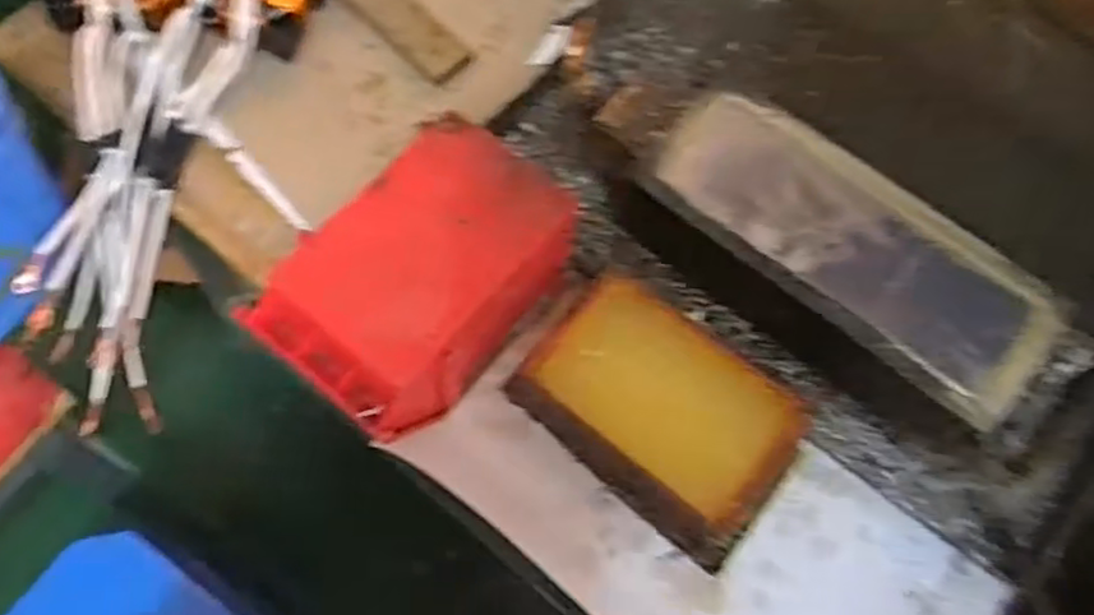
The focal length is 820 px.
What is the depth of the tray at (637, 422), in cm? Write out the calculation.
Opposite edges: (552, 325), (769, 498)
Real span ≈ 22.2 cm
Span in pixels = √((769 − 552)² + (498 − 325)²) = 278 px
Depth = focal length × real span / span in pixels = 820 × 22.2 / 278 = 65.5 cm
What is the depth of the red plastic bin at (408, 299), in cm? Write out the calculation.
Opposite edges: (520, 154), (318, 391)
Real span ≈ 24.7 cm
Span in pixels = √((520 − 318)² + (391 − 154)²) = 311 px
Depth = focal length × real span / span in pixels = 820 × 24.7 / 311 = 65.1 cm
